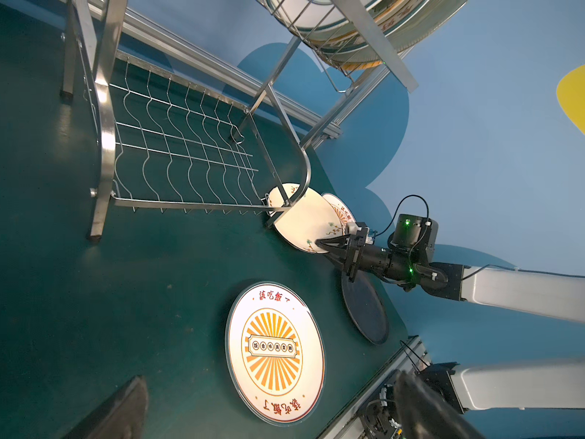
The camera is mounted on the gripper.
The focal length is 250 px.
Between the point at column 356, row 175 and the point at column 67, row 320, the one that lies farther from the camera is the point at column 356, row 175.
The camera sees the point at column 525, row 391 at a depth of 0.37 m.
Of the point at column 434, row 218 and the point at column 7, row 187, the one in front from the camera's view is the point at column 7, row 187.
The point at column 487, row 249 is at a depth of 0.69 m.
